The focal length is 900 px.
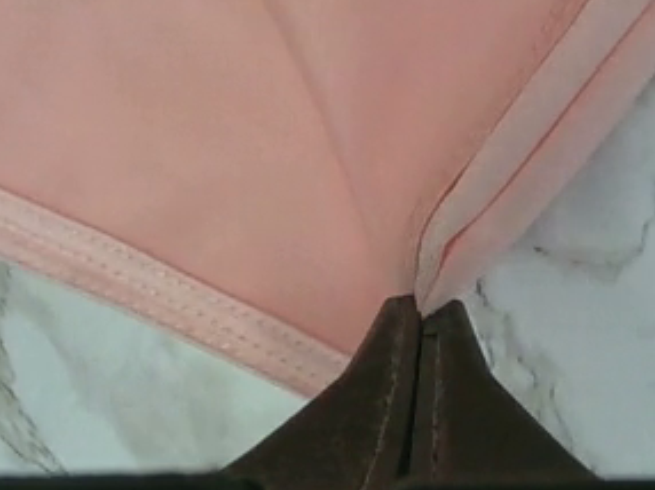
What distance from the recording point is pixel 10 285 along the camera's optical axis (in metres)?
0.219

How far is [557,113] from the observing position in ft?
0.511

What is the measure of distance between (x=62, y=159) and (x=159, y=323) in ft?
0.134

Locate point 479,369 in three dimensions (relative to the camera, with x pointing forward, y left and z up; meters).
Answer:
(0.110, -0.019, -0.015)

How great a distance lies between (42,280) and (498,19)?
4.78 inches

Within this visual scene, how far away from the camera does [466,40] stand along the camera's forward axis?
158 mm

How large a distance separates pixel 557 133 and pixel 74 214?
0.331 ft

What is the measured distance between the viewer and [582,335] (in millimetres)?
185

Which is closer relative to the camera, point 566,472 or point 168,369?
point 566,472

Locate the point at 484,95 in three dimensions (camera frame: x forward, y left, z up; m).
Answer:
(0.160, -0.029, 0.027)

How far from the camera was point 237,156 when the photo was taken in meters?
0.181

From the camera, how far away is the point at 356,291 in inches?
7.29

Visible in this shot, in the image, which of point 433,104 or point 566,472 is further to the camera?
point 433,104

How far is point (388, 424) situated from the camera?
9.4 centimetres

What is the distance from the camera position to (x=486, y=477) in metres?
0.078

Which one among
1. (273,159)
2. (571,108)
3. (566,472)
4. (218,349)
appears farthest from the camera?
(218,349)

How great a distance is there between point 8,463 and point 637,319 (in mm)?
164

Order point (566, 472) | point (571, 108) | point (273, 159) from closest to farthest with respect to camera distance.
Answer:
point (566, 472) → point (571, 108) → point (273, 159)

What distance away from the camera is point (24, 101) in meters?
0.189

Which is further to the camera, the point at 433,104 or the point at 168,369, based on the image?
the point at 168,369

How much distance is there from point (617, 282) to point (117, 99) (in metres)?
0.106

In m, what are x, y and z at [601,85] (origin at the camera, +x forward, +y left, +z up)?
(0.153, -0.048, 0.028)

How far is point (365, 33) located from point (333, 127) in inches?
0.77
